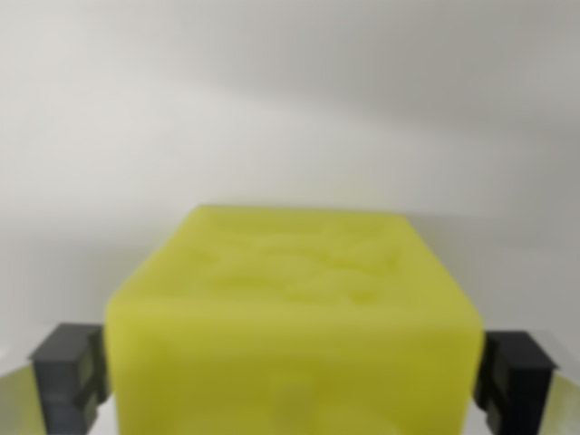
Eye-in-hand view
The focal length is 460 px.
### Distance of pixel <280, 41> from the lens? Tell me briefly.
About 104 mm.

### Next, the distance between pixel <275, 132> and pixel <501, 202>. Tell me briefly.
Close to 58 mm.

### For this image, determine the depth of pixel <501, 202>. Answer in a sentence.
Its depth is about 114 mm.

### From where this photo was taken, how far away is pixel <275, 132>? Tell me briefly.
Approximately 110 mm.

### How far is pixel <123, 210> from me, looking through this camera? Tell me briefly.
Estimated at 116 mm.

### Find the real distance, not the image one, between pixel <198, 213> and pixel <123, 210>. Tell me briefly.
Around 21 mm.

